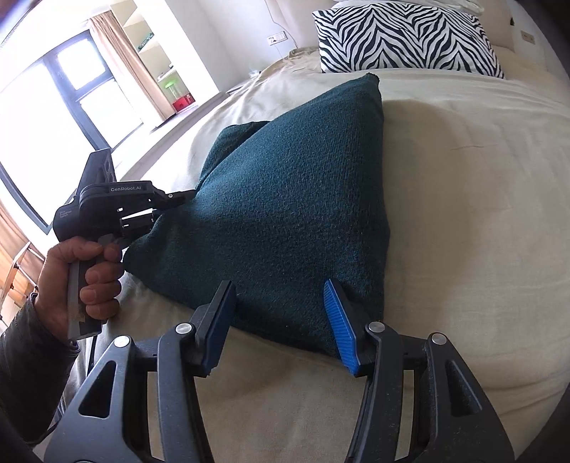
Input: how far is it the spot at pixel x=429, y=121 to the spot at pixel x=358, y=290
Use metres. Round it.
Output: 0.23 metres
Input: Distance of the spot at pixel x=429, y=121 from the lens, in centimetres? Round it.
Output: 19 centimetres
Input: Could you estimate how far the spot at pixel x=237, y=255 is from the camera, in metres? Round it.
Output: 0.15 metres
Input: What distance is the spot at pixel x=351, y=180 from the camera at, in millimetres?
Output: 128 millimetres
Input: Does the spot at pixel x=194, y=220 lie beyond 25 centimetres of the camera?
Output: no
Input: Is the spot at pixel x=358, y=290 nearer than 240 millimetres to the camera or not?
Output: yes
